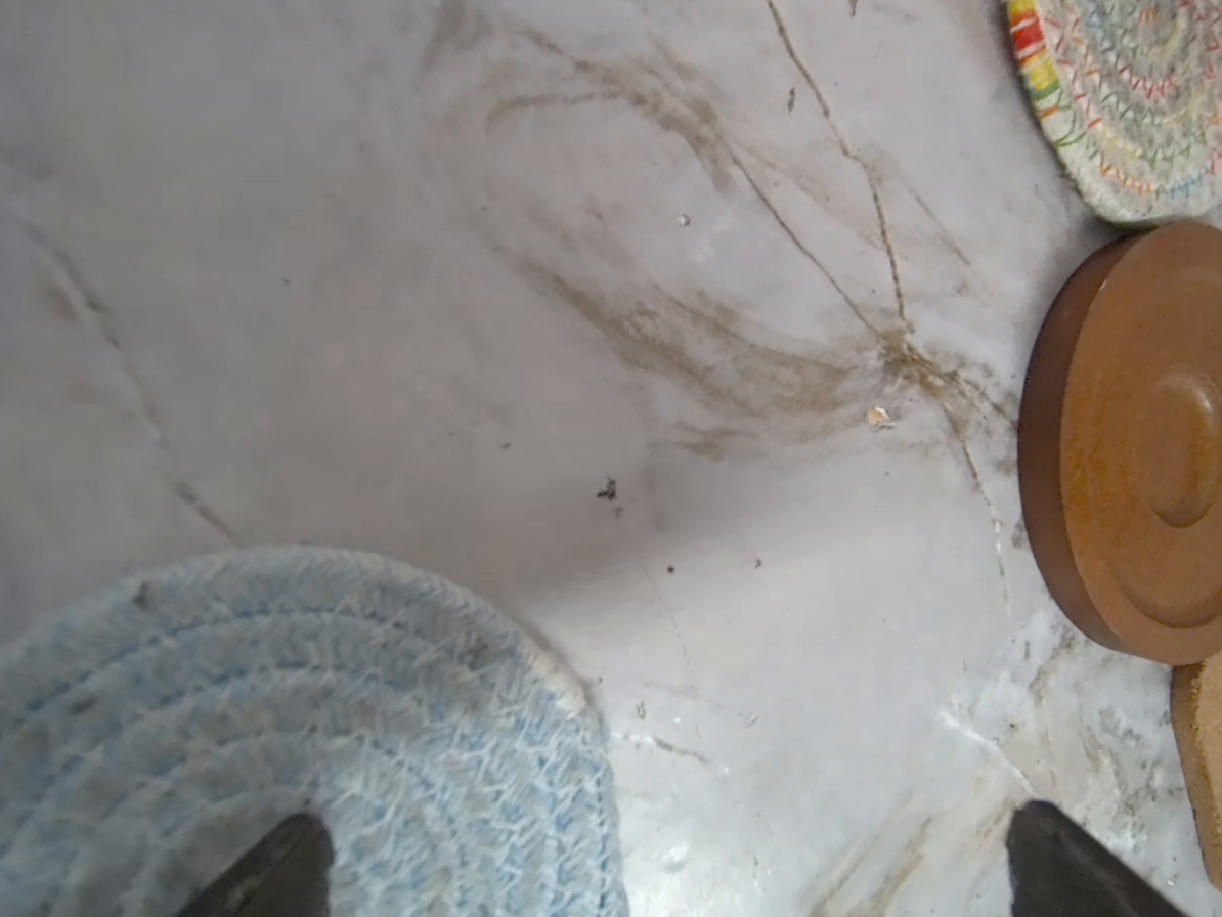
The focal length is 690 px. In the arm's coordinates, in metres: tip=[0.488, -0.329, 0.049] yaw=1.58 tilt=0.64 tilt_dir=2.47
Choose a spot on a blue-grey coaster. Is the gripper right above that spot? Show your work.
Blue-grey coaster: pixel (248, 749)
Spot straight below the gripper: (588, 780)
Gap right in the image ≈ -0.051 m
Gap up in the image ≈ 0.013 m
Image right, in the arm's axes = (cos(yaw), sin(yaw)) = (cos(1.58), sin(1.58)) = (-0.009, 1.000)
Image up, in the arm's axes = (-sin(yaw), cos(yaw)) = (-1.000, -0.009)
Move = gap right × image right + gap up × image up = -0.051 × (-0.009, 1.000) + 0.013 × (-1.000, -0.009) = (-0.013, -0.051) m
Target = tip + move = (0.488, -0.329) + (-0.013, -0.051) = (0.475, -0.380) m
Length of the move = √((-0.013)² + (-0.051)²) = 0.053 m
Lined up (within 0.02 m)? 0.053 ≥ 0.02, so no
